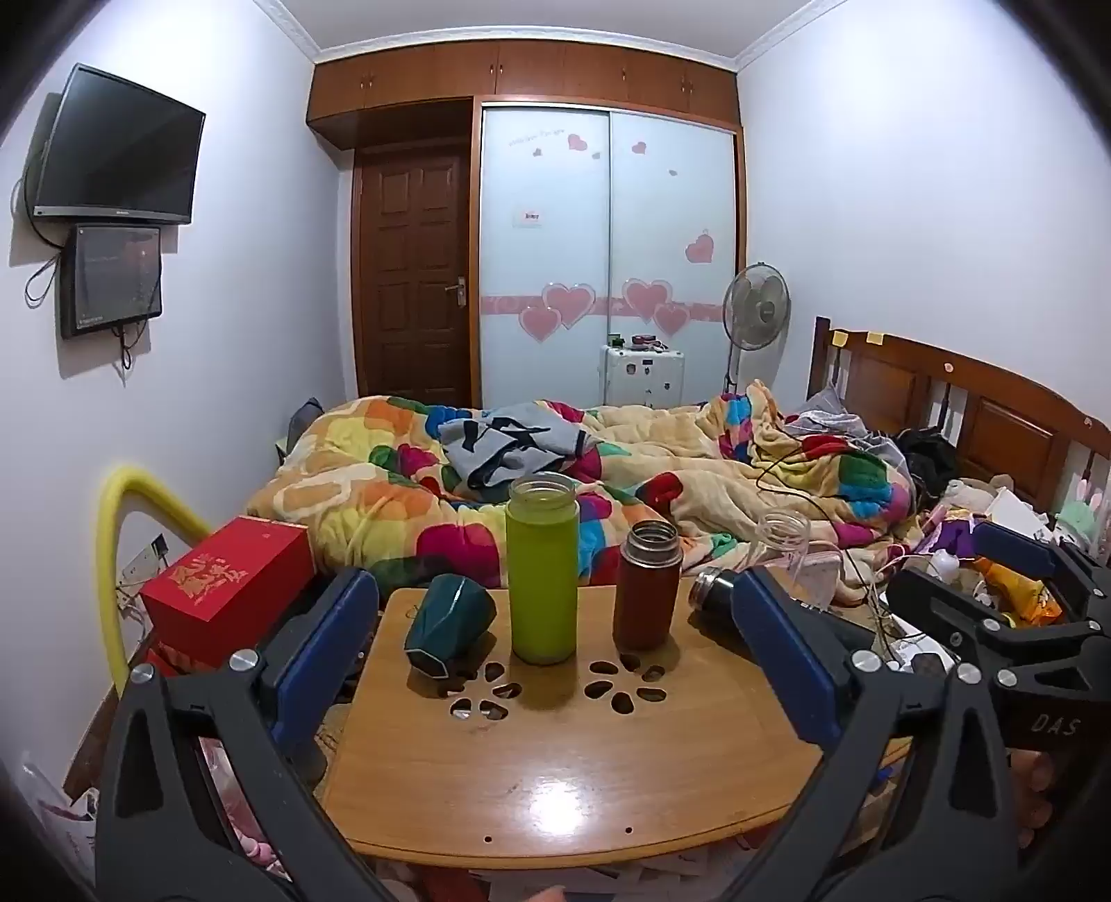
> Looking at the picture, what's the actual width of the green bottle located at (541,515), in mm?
About 59 mm
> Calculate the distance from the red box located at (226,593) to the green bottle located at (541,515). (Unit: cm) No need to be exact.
About 43 cm
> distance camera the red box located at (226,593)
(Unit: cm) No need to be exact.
About 39 cm
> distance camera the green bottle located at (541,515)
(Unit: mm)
About 332 mm
